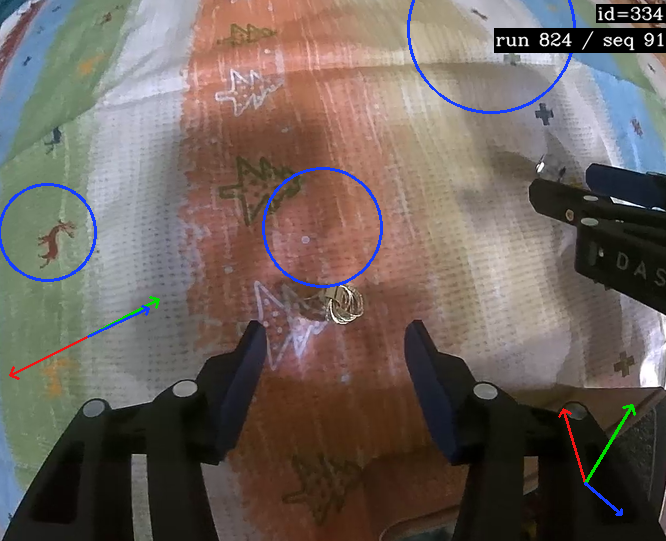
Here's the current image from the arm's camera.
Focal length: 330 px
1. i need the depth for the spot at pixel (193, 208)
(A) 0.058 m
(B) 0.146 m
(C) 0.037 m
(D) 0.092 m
B
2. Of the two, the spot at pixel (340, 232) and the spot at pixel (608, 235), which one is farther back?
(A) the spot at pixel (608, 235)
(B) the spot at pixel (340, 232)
B
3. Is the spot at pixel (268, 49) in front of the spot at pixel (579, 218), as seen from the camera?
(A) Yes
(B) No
B
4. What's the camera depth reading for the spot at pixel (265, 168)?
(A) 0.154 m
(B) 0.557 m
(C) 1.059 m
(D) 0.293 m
A
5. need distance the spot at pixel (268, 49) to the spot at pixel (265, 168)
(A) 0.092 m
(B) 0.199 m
A
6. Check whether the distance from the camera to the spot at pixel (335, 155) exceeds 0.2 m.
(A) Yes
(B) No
B
